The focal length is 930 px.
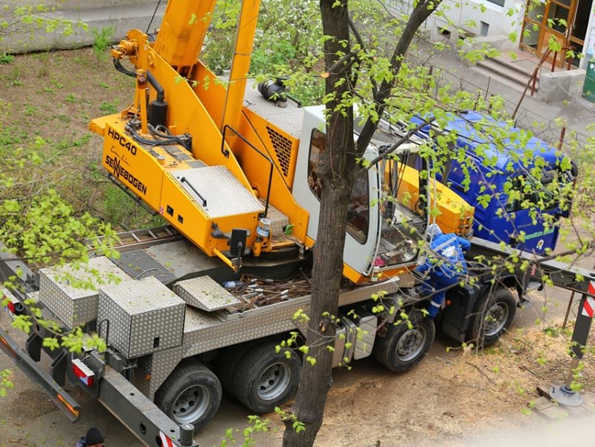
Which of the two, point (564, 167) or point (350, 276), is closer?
point (564, 167)

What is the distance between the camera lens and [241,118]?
11.7 meters

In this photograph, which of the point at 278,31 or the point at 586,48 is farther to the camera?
the point at 586,48

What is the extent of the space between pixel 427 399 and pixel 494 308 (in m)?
1.91

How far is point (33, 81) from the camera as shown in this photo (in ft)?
60.2

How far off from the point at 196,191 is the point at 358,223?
6.28 ft

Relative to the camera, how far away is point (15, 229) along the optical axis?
7.78 m

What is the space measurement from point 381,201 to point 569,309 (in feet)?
14.6

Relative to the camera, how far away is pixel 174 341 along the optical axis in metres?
10.0

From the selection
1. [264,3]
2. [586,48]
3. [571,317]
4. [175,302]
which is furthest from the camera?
[586,48]

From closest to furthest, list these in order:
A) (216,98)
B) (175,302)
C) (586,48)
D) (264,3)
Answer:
(175,302), (216,98), (264,3), (586,48)

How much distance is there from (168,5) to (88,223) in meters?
4.96

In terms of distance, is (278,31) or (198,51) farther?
(278,31)

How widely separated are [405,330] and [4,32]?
779 cm

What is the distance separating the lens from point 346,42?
8.16 metres

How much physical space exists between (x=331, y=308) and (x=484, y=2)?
18017 mm

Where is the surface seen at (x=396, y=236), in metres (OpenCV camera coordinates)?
(1.19, 0.16, 11.21)

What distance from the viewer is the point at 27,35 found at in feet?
63.5

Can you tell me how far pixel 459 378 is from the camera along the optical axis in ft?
41.0

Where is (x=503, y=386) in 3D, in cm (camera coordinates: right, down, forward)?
(273, 216, 1238)

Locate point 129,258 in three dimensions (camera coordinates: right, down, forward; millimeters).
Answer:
(-1992, 420, 11061)

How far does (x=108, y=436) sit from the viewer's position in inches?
415

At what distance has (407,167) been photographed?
1132cm
